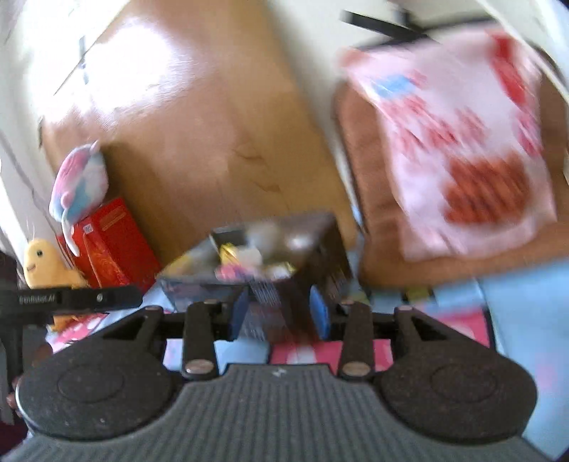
Pick the farther one: the pastel plush toy at pixel (78, 181) or point (209, 336).
Answer: The pastel plush toy at pixel (78, 181)
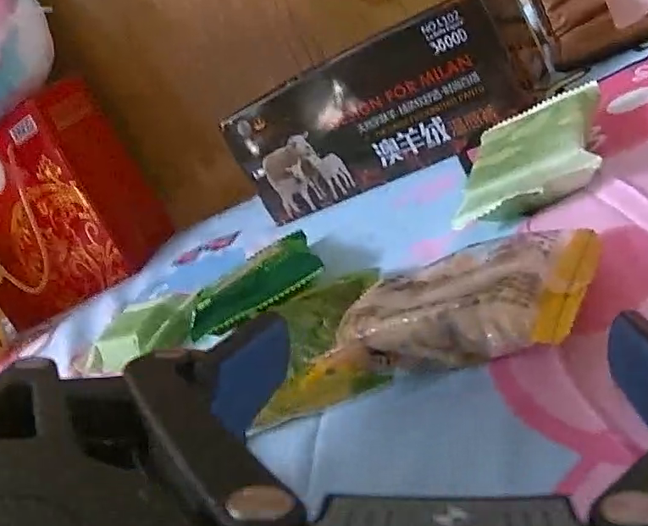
Pick the farther one: point (394, 373) or point (354, 489).
Answer: Point (394, 373)
